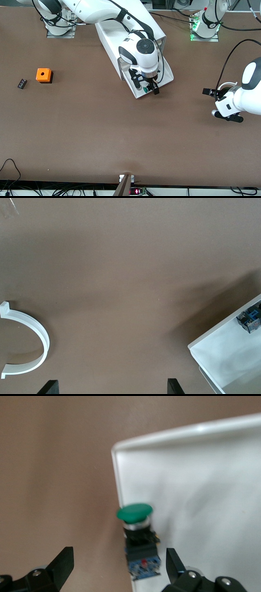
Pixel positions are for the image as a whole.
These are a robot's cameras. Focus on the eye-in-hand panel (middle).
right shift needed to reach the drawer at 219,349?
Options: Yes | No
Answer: Yes
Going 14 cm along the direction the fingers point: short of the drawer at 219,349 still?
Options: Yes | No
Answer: Yes
